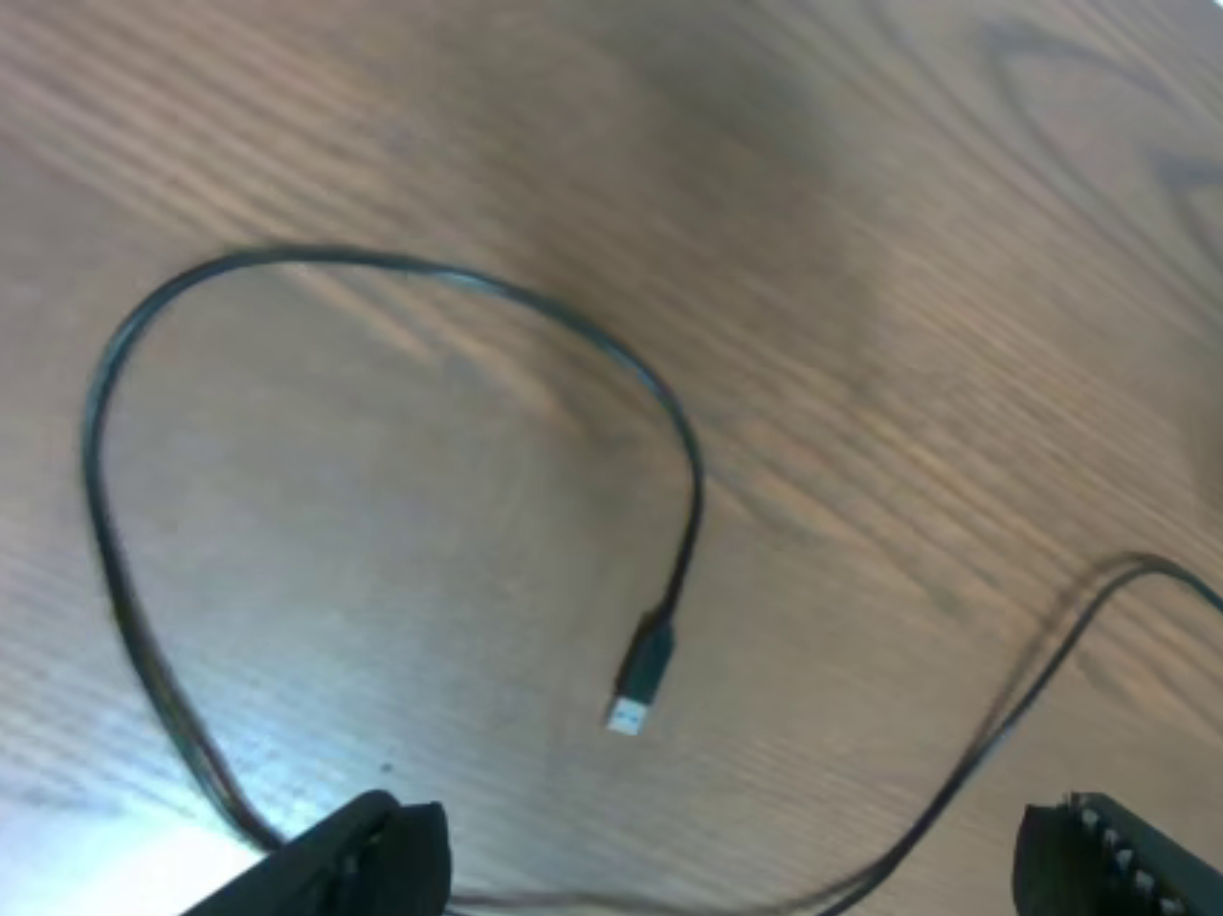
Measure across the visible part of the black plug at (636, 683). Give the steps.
True size: about 5.0 cm
Endpoints: (616, 732), (667, 610)
Size in pixels = sqrt((667 - 616)^2 + (732 - 610)^2) = 132 px
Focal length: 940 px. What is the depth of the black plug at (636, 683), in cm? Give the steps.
Distance from the camera = focal length * true size / size in pixels = 940 * 5.0 / 132 = 35.6 cm
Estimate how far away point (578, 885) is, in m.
0.349
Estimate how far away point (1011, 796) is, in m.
0.409
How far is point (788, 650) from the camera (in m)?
0.380
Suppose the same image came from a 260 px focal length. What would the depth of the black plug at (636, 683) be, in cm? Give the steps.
Distance from the camera = focal length * true size / size in pixels = 260 * 5.0 / 132 = 9.8 cm
